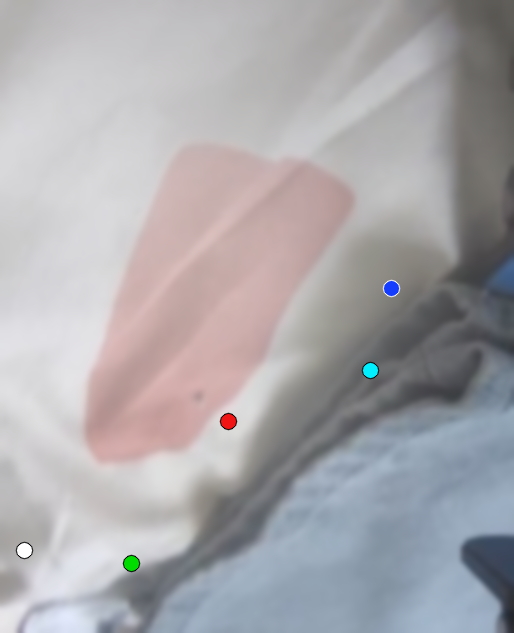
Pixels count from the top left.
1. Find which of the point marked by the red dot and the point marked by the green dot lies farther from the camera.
point marked by the green dot
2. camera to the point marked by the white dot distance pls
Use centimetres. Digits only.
17.4
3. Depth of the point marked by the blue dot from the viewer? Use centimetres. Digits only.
14.9
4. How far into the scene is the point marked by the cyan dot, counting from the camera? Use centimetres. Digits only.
15.8
